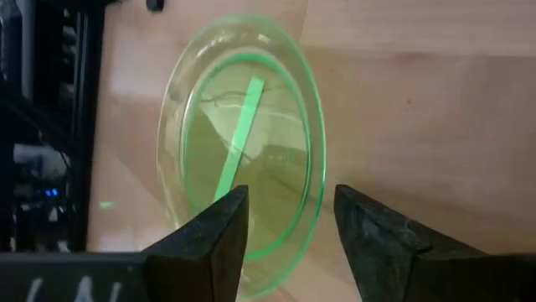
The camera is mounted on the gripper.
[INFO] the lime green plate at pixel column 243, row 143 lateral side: left
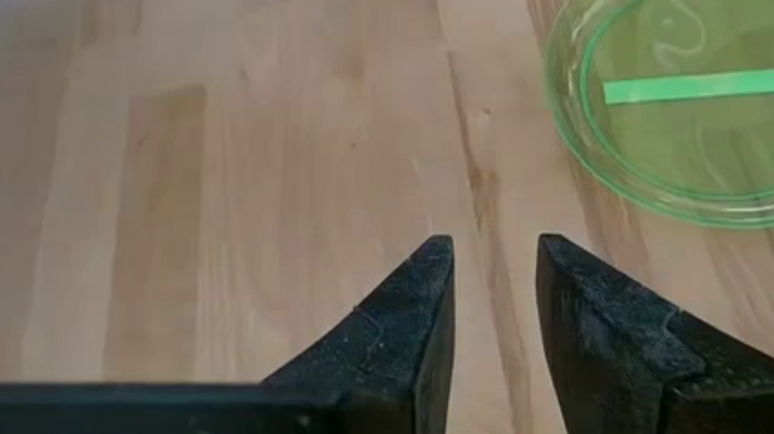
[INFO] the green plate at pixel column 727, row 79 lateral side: right
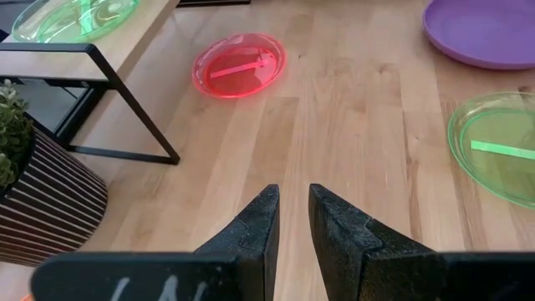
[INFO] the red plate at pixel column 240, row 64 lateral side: left
